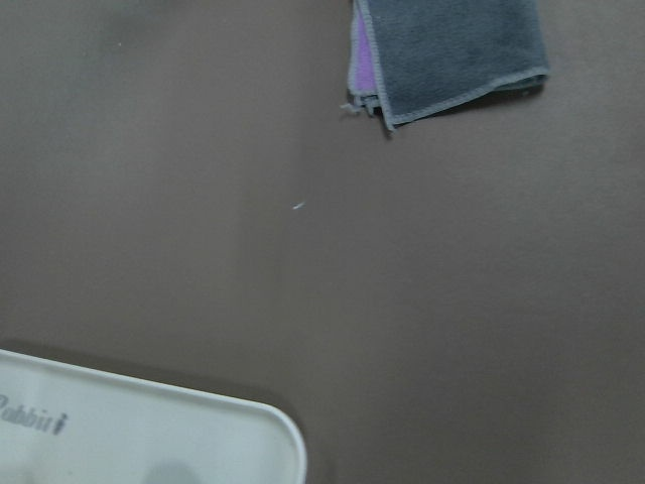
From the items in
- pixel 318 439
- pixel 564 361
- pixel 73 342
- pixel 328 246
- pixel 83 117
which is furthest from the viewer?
pixel 83 117

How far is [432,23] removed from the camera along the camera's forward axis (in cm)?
33.4

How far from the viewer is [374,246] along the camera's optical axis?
1.031 feet

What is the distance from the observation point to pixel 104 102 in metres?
0.40

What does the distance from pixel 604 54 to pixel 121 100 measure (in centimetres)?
37.1

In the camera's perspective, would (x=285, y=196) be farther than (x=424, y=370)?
Yes

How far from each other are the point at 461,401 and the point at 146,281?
0.24 meters

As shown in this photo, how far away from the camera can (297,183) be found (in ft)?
1.11

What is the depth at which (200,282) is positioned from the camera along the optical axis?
1.115 ft

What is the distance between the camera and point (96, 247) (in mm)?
369

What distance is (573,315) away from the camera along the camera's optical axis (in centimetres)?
27.5

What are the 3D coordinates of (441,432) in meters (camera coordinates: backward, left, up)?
(-0.277, -0.070, -0.114)

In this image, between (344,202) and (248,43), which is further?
(248,43)

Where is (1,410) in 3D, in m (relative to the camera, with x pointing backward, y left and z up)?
(-0.352, 0.245, -0.129)

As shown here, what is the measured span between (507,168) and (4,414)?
0.41m

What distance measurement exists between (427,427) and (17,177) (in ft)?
1.29

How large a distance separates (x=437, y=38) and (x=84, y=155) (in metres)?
0.30

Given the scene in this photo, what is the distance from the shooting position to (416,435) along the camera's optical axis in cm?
28.0

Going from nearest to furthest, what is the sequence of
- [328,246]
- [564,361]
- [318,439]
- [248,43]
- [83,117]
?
[564,361], [318,439], [328,246], [248,43], [83,117]

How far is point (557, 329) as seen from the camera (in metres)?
0.28

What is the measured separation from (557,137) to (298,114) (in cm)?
18.0

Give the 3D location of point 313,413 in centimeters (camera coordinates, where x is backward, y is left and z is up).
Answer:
(-29.8, 0.6, -11.1)

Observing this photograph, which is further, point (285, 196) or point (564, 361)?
point (285, 196)
